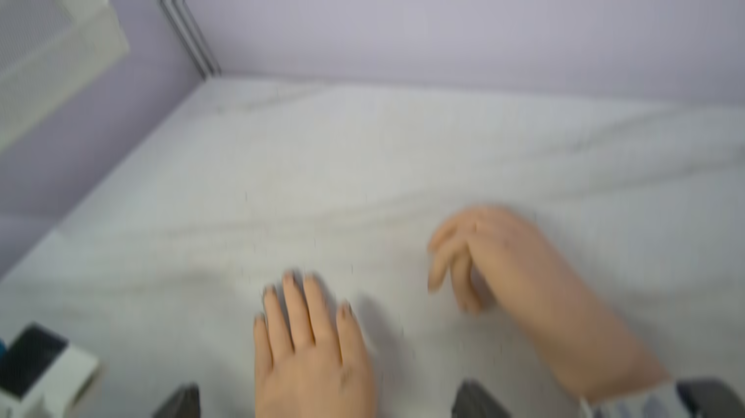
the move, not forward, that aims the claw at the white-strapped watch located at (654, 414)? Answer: You'd go 13.5 cm right and 4.2 cm down.
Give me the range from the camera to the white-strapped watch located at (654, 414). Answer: Roughly 13.6 cm from the viewpoint.
